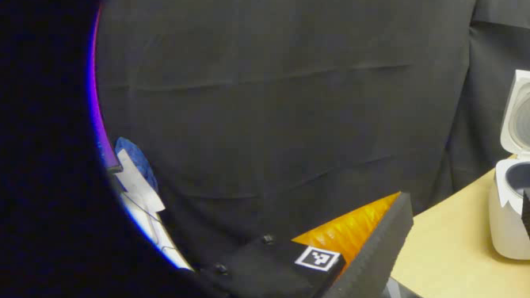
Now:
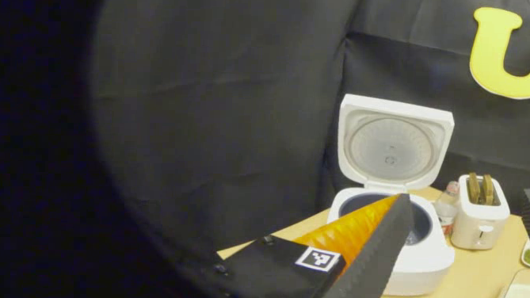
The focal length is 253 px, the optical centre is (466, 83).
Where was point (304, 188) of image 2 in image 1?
[430, 169]
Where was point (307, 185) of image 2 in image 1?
[433, 167]
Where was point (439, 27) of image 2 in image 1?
out of view
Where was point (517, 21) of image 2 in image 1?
out of view
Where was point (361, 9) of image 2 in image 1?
out of view
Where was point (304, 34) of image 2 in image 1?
[437, 22]
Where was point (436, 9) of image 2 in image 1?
out of view
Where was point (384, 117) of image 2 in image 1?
out of view
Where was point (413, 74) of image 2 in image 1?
out of view
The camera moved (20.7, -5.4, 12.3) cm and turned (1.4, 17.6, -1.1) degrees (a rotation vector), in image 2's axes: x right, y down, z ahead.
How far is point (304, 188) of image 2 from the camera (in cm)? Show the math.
In image 1: (430, 169)
Lens distortion: too large to triangulate
Estimated depth ≈ 89.5 cm
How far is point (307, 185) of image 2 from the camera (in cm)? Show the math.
In image 1: (433, 167)
Lens distortion: too large to triangulate
Estimated depth ≈ 91.3 cm
